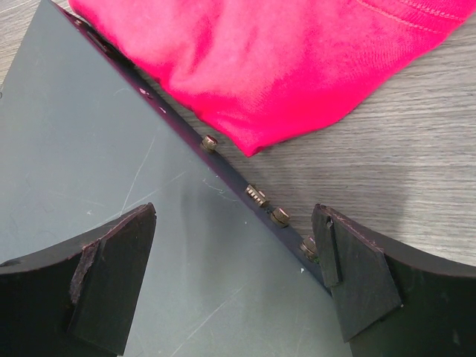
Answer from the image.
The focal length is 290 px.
Depth-wise, along the approach, the red cloth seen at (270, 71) lies in front of the fingers by 0.086 m.
To reach the red cloth, the hand has to go right.
